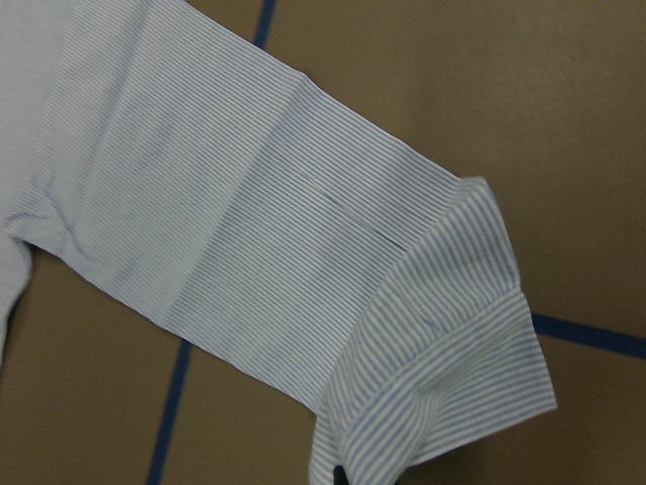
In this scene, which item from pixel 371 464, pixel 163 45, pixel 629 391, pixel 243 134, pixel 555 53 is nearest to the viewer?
pixel 371 464

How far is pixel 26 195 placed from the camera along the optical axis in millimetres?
341

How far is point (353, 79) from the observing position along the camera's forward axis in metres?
0.29

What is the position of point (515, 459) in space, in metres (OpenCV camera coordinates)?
(0.096, 0.110, 0.235)

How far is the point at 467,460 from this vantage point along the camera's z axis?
0.789 ft

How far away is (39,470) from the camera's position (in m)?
0.31

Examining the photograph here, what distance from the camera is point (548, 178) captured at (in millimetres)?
249

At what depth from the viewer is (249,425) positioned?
0.28 metres

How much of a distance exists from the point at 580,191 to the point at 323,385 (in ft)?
0.57

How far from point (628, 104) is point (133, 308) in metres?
0.31

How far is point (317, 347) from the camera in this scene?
0.27m

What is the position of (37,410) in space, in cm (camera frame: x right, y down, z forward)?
(-19.6, 11.6, 31.8)

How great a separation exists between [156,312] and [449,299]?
0.635 ft

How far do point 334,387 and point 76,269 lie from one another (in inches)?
8.84

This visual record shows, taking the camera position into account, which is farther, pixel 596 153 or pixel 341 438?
pixel 596 153

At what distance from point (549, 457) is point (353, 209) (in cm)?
16.3

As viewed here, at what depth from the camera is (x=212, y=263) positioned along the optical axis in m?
0.30

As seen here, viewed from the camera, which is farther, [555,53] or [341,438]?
[555,53]

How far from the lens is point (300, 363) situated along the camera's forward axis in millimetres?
272

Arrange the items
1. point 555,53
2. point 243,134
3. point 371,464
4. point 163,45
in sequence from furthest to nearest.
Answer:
point 163,45
point 243,134
point 555,53
point 371,464

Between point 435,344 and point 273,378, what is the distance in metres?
0.12

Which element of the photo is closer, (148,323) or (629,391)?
(629,391)

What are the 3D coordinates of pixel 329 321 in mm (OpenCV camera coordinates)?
(3, 47, 270)
